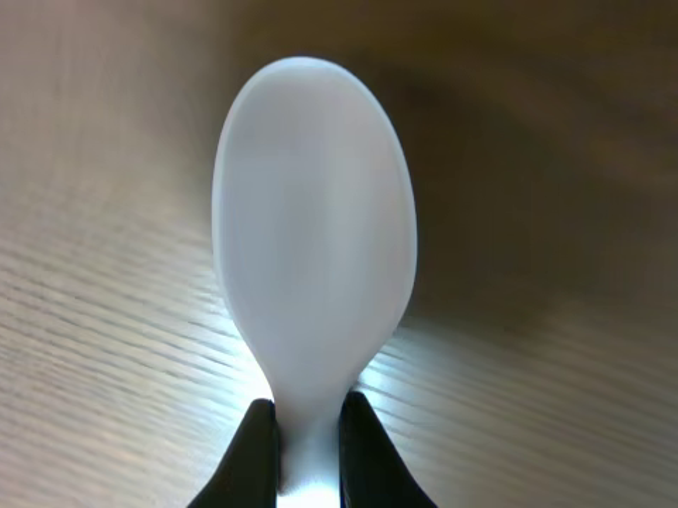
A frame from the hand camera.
> Find the depth of the white spoon at 317,240. Answer in cm.
9.8 cm
> Find the depth of the surface at 572,75. Answer in cm.
9.2 cm
> Find the depth of the surface at 615,171. Answer in cm.
9.8 cm
> Find the depth of the surface at 157,147. Answer in cm.
10.3 cm
> Find the depth of the surface at 336,397. Answer in cm.
10.0 cm
> Find the depth of the surface at 654,312. Answer in cm.
10.8 cm
> How far from the white spoon at 317,240 is the surface at 431,330, in cm?
3.8 cm
> is the surface at 431,330 closer than 6.6 cm to the camera
True or false?
False
